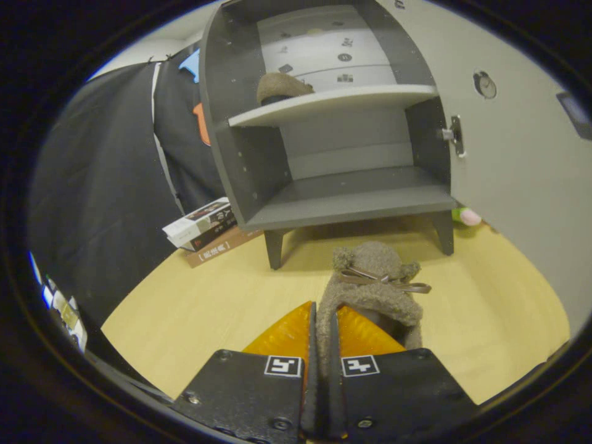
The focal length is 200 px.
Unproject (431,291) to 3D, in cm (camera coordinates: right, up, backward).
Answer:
(19.6, -11.7, -23.1)

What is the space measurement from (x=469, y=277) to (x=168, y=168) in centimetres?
119.6

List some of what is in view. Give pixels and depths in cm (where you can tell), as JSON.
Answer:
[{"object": "shoe cabinet", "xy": [345, 204], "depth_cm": 30.4}, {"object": "fuzzy shoe", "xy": [374, 289]}]

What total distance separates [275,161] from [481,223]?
0.520 metres

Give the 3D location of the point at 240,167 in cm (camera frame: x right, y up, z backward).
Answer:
(-9.9, 11.1, -33.9)

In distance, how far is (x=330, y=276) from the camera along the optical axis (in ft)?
1.099

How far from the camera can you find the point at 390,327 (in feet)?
0.369

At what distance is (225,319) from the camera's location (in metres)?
0.295

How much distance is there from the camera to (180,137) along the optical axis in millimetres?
758

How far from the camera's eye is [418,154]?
0.379 meters

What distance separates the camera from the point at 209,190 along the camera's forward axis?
86.7 centimetres

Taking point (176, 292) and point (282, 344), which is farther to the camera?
point (176, 292)

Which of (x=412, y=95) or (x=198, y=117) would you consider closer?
(x=412, y=95)

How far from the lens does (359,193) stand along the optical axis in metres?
0.331

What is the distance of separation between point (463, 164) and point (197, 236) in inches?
22.75

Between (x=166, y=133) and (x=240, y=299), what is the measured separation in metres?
0.952

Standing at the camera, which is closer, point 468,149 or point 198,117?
point 468,149

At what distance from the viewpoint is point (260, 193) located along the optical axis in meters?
0.396
